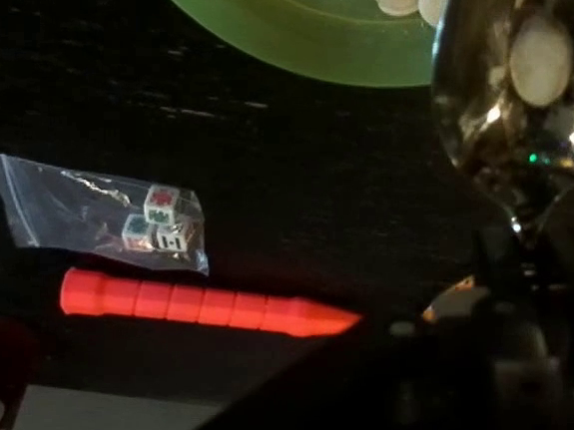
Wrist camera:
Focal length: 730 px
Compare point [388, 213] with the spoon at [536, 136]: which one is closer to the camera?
The spoon at [536, 136], it seems.

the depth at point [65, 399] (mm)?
The depth is 1518 millimeters.

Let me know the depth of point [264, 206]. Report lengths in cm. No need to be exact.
It's roughly 41 centimeters from the lens.

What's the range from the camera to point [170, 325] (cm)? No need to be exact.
It's roughly 53 centimeters from the lens.

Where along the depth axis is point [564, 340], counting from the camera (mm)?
130 millimeters or so.

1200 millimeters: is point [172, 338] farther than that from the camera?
No.

